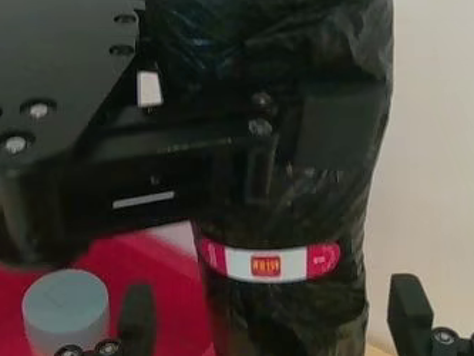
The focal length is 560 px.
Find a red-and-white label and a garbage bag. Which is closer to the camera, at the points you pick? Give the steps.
Red-and-white label: at (296, 264), depth: about 13.0 cm
Garbage bag: at (255, 17), depth: about 9.7 cm
Depths: 9.7 < 13.0
Closer to the camera: garbage bag
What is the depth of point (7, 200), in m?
0.102
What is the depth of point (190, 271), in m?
0.386
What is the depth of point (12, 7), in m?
0.144
